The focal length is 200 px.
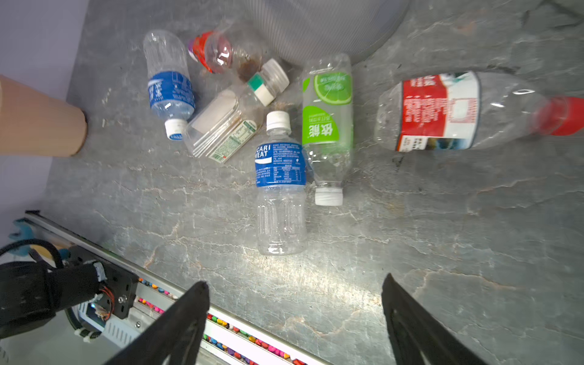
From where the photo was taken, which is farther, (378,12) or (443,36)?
(443,36)

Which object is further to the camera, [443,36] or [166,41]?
[166,41]

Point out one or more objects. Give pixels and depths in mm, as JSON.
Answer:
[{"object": "Pocari bottle", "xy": [280, 176], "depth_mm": 230}]

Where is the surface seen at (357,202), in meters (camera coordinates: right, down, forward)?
(0.079, 0.031, 0.260)

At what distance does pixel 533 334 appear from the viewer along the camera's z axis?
7.75 inches

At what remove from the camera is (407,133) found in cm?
20.3

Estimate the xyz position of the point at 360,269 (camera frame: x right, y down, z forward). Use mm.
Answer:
(80, 107, 251)

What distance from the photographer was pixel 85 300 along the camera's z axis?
359 millimetres

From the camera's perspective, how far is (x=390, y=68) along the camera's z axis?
263mm

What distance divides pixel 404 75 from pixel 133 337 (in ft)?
1.886

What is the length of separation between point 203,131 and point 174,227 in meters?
0.181

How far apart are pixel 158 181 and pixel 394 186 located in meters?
0.390

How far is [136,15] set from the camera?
44.4cm

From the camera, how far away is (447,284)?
222 millimetres

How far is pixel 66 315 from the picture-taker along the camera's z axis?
39.6 centimetres

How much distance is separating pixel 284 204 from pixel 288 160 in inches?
1.84

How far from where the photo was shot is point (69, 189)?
18.17 inches

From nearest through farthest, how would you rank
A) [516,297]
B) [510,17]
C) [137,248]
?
[516,297]
[510,17]
[137,248]
